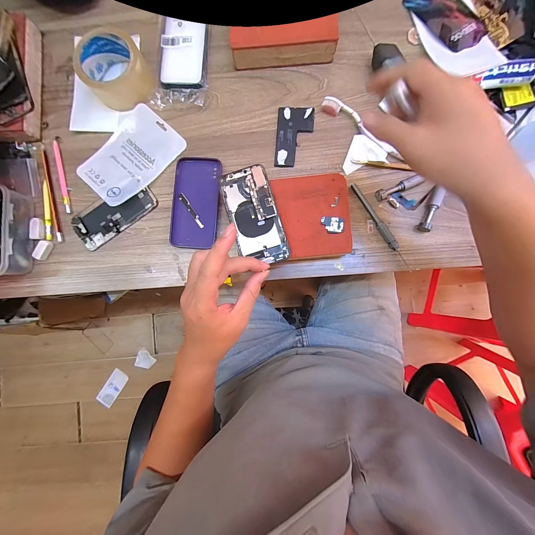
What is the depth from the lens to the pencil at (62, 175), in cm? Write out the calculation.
Edges: (55, 137), (68, 214)
Physical span across the view ≈ 12.8 cm
Span in pixels = √((68 - 55)² + (214 - 137)²) = 78 px
Focal length ≈ 240 px
Distance = focal length × physical span / span in pixels = 240 × 12.8 / 78 = 39.4 cm
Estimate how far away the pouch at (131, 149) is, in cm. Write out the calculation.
Edges: (164, 121), (95, 193)
Physical span across the view ≈ 16.2 cm
Span in pixels = √((164 - 95)² + (193 - 121)²) = 100 px
Distance = focal length × physical span / span in pixels = 240 × 16.2 / 100 = 38.9 cm
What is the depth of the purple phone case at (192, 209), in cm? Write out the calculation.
Edges: (200, 157), (192, 249)
Physical span across the view ≈ 14.7 cm
Span in pixels = √((200 - 192)² + (249 - 157)²) = 92 px
Distance = focal length × physical span / span in pixels = 240 × 14.7 / 92 = 38.3 cm
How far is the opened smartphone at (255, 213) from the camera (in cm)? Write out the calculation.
Edges: (240, 169), (270, 264)
Physical span across the view ≈ 14.1 cm
Span in pixels = √((270 - 240)² + (264 - 169)²) = 100 px
Distance = focal length × physical span / span in pixels = 240 × 14.1 / 100 = 33.8 cm
